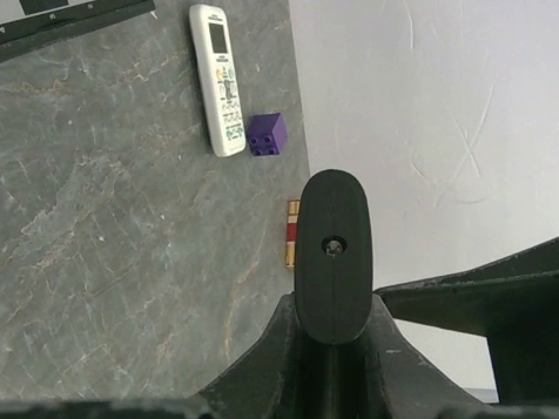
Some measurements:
<question>Tell me by how much the spot at (424, 132) is farther from the camera than the spot at (113, 301).</question>
<answer>389 millimetres</answer>
<question>Tell me by how much the spot at (550, 208) is farther from the camera than the spot at (169, 263).</question>
<answer>290 millimetres</answer>
<question>Tell me by how much the spot at (211, 101) is farther from the camera than the spot at (5, 231).</question>
<answer>183 millimetres</answer>
<question>what depth is the spot at (190, 38) at</question>
<answer>471 millimetres</answer>
<question>Length of the straight line joining the spot at (169, 263) and the spot at (5, 231)?</question>
<answer>152 millimetres</answer>
